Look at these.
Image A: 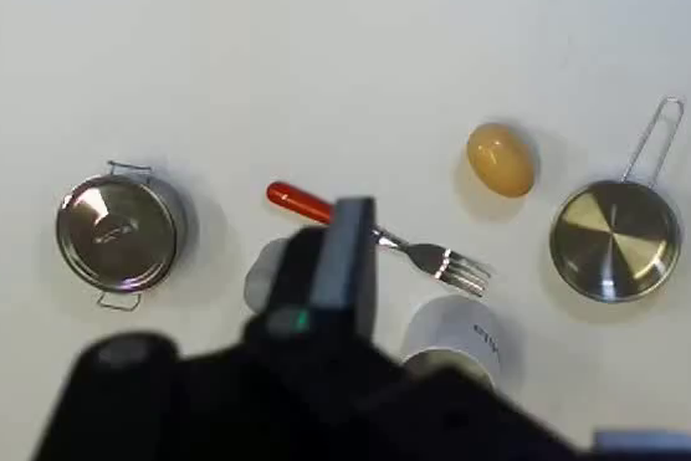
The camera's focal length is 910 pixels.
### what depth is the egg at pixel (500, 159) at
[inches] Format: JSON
{"estimate_in": 26.6}

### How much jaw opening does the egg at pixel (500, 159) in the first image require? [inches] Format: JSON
{"estimate_in": 2.4}

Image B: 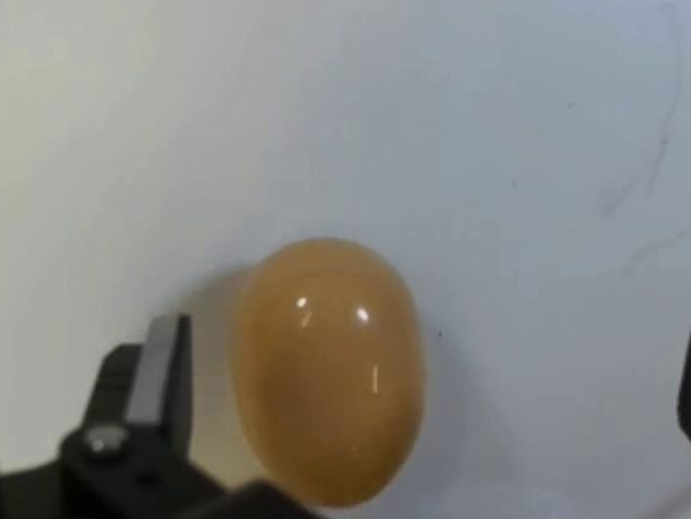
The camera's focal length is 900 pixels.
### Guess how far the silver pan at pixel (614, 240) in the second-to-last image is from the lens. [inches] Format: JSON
{"estimate_in": 27.5}

